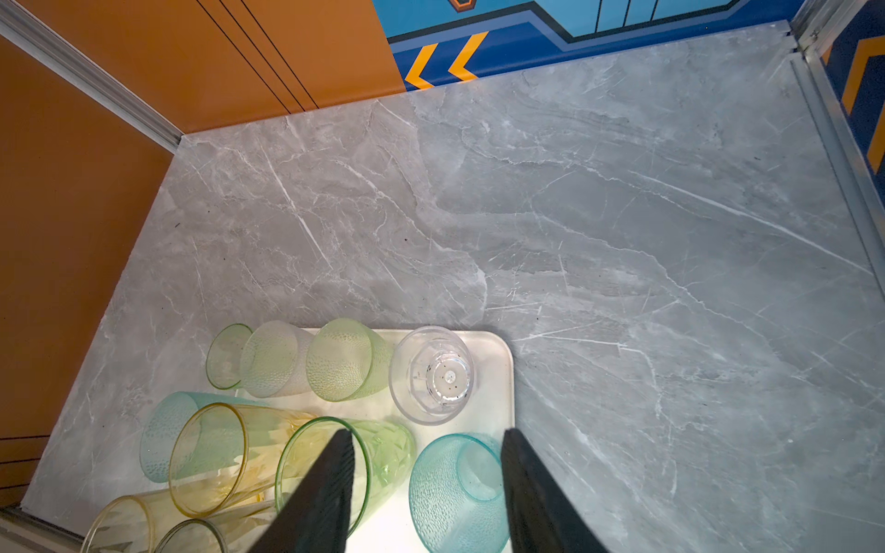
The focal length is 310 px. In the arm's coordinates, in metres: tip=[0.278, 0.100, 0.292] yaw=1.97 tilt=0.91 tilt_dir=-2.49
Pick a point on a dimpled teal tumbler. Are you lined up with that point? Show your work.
Dimpled teal tumbler: pixel (456, 485)
Spot straight below the gripper: (504, 417)
Offset right in the image ≈ -0.031 m
Offset up in the image ≈ -0.040 m
Image right, in the arm's axes = (cos(yaw), sin(yaw)) = (cos(1.97), sin(1.97)) = (-0.389, 0.921)
Image up, in the arm's axes = (-sin(yaw), cos(yaw)) = (-0.921, -0.389)
Move = offset right · image right + offset up · image up = -0.031 · (-0.389, 0.921) + (-0.040) · (-0.921, -0.389) = (0.049, -0.013) m
Target = tip + move = (0.278, 0.100) + (0.049, -0.013) = (0.327, 0.087) m
Distance to move = √(0.049² + (-0.013)²) = 0.051 m
Lined up (within 0.02 m)? 0.051 ≥ 0.02, so no
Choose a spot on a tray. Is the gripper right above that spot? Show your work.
Tray: pixel (385, 532)
Spot straight below the gripper: (504, 417)
Offset right in the image ≈ -0.137 m
Offset up in the image ≈ -0.107 m
Image right, in the arm's axes = (cos(yaw), sin(yaw)) = (cos(1.97), sin(1.97)) = (-0.389, 0.921)
Image up, in the arm's axes = (-sin(yaw), cos(yaw)) = (-0.921, -0.389)
Move = offset right · image right + offset up · image up = -0.137 · (-0.389, 0.921) + (-0.107) · (-0.921, -0.389) = (0.152, -0.085) m
Target = tip + move = (0.278, 0.100) + (0.152, -0.085) = (0.430, 0.015) m
Distance to move = √(0.152² + (-0.085)²) = 0.174 m
Lined up (within 0.02 m)? 0.174 ≥ 0.02, so no
